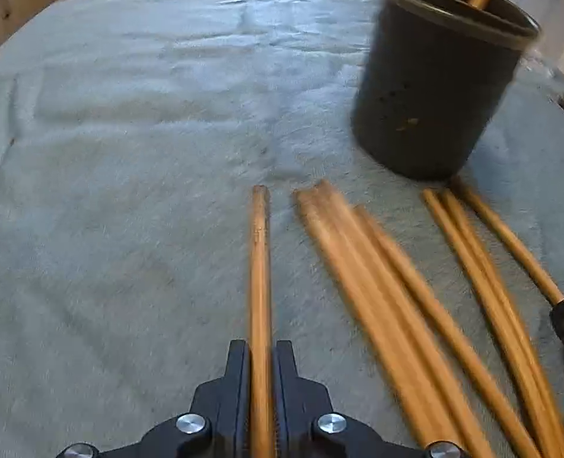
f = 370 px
1. Please tell me the depth of the dark grey utensil holder seen at (434, 87) as seen from the camera. (in cm) Reply in plain English.
14.5 centimetres.
2. Hey, which is nearer the camera, the surface at (522, 86) or the surface at (94, 285)? Reply in plain English.
The surface at (94, 285), I think.
3. What's the 3D distance the dark grey utensil holder seen at (434, 87) to the surface at (94, 285) (cm)? Reply in plain English.
Somewhere around 17.1 centimetres.
4. From where this photo was taken, how far away is the surface at (440, 192) (cm)? Reply in plain English.
Maybe 18.5 centimetres.
5. Guess how far the surface at (104, 243) is from the lens. (in cm) Reply in plain English.
Somewhere near 15.0 centimetres.
